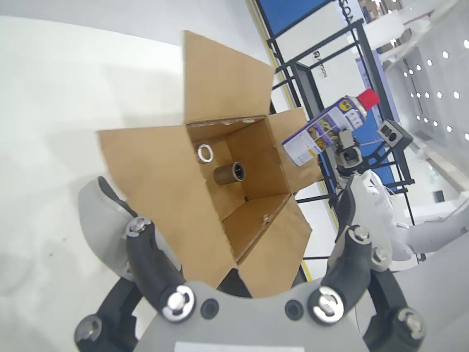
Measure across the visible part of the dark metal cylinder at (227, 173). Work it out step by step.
Real size ≈ 8.6 cm
Opposite edges: (213, 177), (244, 170)
Size in pixels = √((244 - 213)² + (177 - 170)²) = 32 px
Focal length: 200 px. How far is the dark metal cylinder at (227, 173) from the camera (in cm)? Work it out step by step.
Depth = focal length × real size / size in pixels = 200 × 8.6 / 32 = 53.8 cm
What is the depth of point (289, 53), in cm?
305.4
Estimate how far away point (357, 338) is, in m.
0.051
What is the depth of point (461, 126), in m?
4.012
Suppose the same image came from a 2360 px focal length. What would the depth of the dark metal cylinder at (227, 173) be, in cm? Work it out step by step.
Depth = focal length × real size / size in pixels = 2360 × 8.6 / 32 = 634.2 cm
